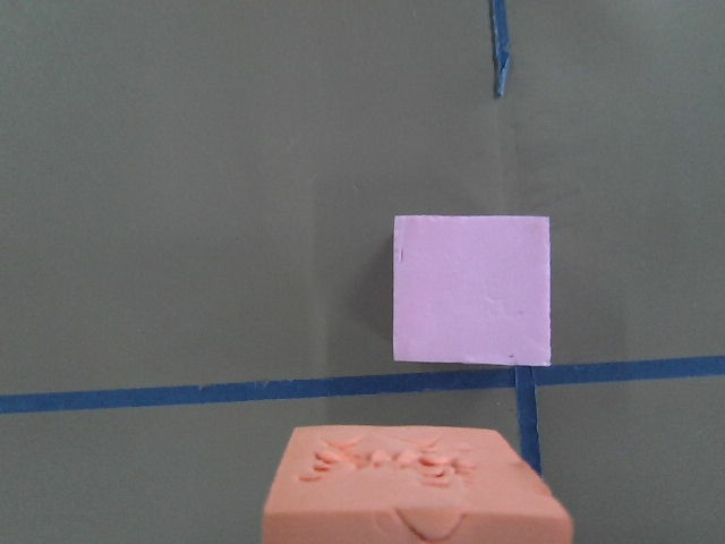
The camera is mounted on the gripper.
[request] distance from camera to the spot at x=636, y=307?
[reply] approx. 0.265m
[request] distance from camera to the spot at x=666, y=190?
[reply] approx. 0.266m
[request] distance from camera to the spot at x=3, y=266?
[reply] approx. 0.281m
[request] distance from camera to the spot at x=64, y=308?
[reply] approx. 0.279m
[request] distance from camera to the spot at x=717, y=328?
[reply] approx. 0.262m
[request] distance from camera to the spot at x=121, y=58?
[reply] approx. 0.282m
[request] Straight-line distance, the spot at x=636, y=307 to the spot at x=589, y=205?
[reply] approx. 0.056m
